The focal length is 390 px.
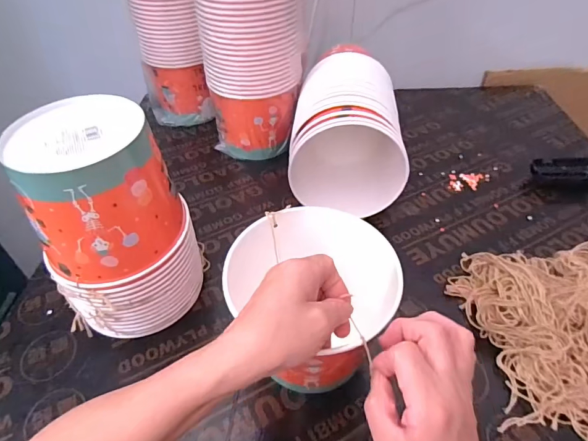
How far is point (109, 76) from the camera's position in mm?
1355

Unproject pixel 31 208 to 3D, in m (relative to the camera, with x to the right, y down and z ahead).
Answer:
(-0.235, -0.011, 0.330)

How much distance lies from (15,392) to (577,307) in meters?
0.622

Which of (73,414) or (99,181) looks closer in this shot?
(73,414)

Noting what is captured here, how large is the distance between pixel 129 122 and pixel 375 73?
44.6 cm

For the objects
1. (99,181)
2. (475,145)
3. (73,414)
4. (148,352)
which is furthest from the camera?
(475,145)

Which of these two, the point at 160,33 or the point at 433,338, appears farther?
the point at 160,33

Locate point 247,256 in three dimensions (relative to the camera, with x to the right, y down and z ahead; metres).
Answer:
(-0.048, 0.036, 0.389)

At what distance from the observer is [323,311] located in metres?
0.272

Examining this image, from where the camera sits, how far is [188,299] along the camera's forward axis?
486 millimetres

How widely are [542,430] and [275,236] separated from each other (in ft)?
1.052

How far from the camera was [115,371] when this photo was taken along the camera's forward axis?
1.419 ft

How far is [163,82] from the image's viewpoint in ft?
2.462

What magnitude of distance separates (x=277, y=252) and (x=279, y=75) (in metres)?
0.331

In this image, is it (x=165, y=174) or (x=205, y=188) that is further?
(x=205, y=188)

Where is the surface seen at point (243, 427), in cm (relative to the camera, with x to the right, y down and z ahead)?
(-5.2, 21.2, 39.4)

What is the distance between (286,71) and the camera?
0.617 m

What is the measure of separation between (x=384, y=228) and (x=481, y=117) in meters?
0.392

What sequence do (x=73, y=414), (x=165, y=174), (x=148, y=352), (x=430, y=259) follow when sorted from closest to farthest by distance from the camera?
(x=73, y=414) < (x=165, y=174) < (x=148, y=352) < (x=430, y=259)

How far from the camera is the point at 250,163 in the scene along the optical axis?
0.718 metres

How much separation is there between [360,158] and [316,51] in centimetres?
32.7

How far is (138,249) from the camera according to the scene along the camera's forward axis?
381mm

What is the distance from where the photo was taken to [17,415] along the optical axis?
39.8 centimetres
